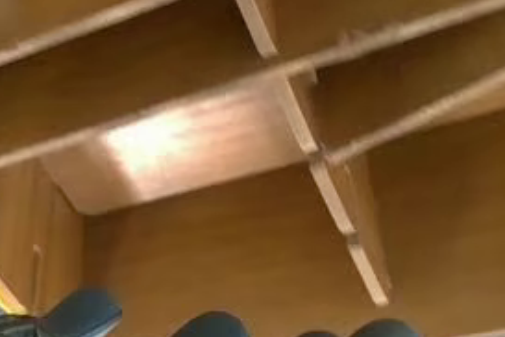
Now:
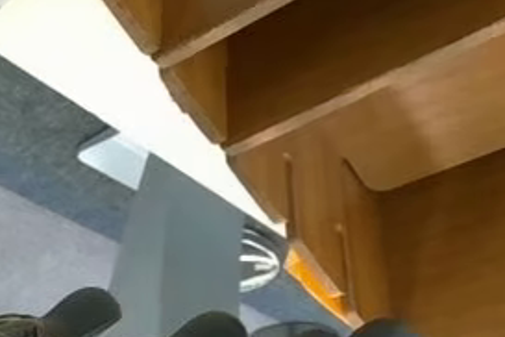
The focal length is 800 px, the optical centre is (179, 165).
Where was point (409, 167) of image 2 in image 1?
[112, 197]
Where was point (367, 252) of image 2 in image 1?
[63, 270]
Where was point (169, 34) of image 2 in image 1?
out of view
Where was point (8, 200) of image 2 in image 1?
out of view
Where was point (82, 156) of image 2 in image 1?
out of view
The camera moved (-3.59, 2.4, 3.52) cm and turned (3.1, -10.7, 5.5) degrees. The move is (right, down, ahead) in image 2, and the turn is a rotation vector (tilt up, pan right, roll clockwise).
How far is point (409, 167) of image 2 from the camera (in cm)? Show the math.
In image 1: (112, 197)
Lens distortion: small
Corrected for the turn = (112, 197) rotated by (-3.1, 10.7, -5.5) degrees = (267, 240)
Shift in x = 267 - 409 = -142 px
Pixels from centre = 267 - 179 = 88 px
Depth = (focal length * move right - pixels from centre * move ahead) / shift = (800 * (-3.59) - 88 * 3.52) / (-142) = (-2872 - 309.76) / (-142) = -3181.76 / (-142) = 22.4 cm
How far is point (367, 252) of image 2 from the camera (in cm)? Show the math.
In image 1: (63, 270)
Lens distortion: small
Corrected for the turn = (63, 270) rotated by (-3.1, 10.7, -5.5) degrees = (225, 317)
Shift in x = 225 - 367 = -142 px
Pixels from centre = 225 - 179 = 46 px
Depth = (focal length * move right - pixels from centre * move ahead) / shift = (800 * (-3.59) - 46 * 3.52) / (-142) = (-2872 - 161.92) / (-142) = -3033.92 / (-142) = 21.4 cm
